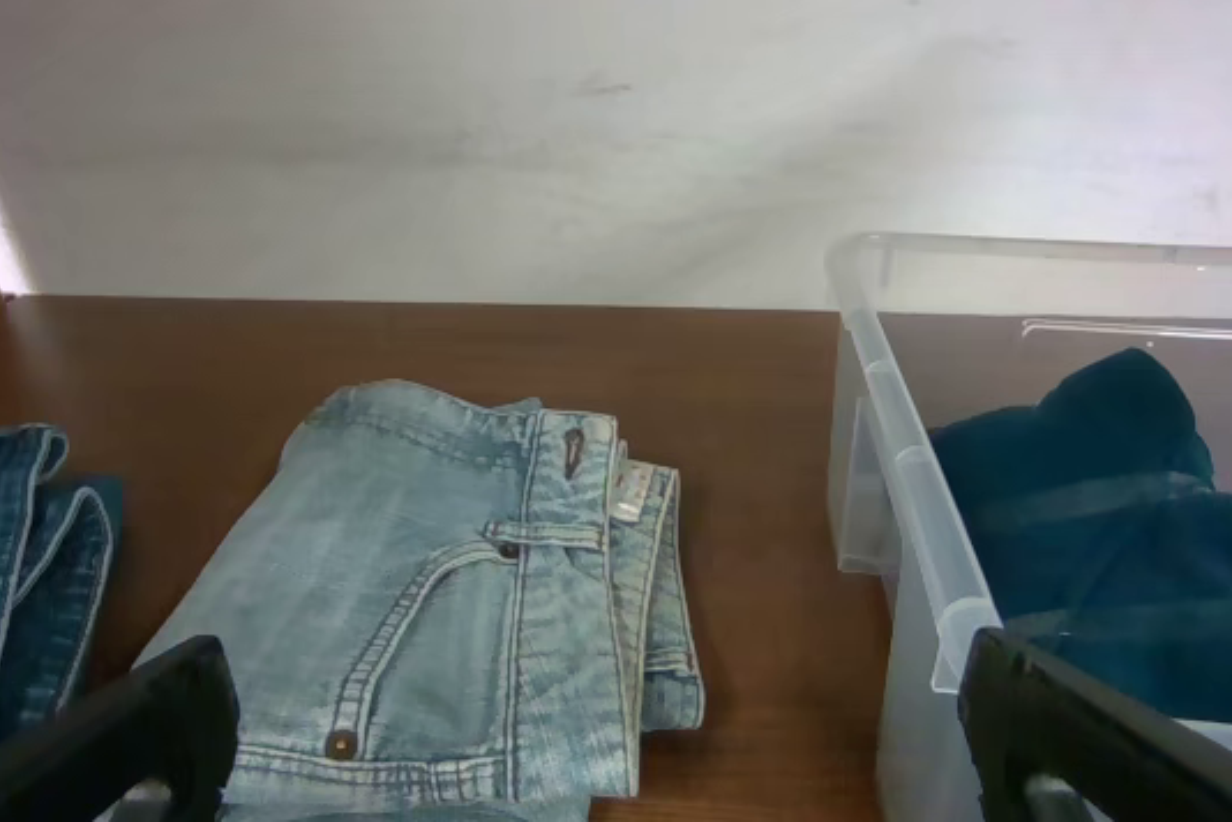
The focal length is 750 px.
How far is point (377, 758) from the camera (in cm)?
22.8
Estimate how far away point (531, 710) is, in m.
0.243
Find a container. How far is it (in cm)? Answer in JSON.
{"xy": [979, 315], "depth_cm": 35.9}
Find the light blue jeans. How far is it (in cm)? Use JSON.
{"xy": [430, 594], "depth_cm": 29.7}
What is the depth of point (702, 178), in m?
0.579
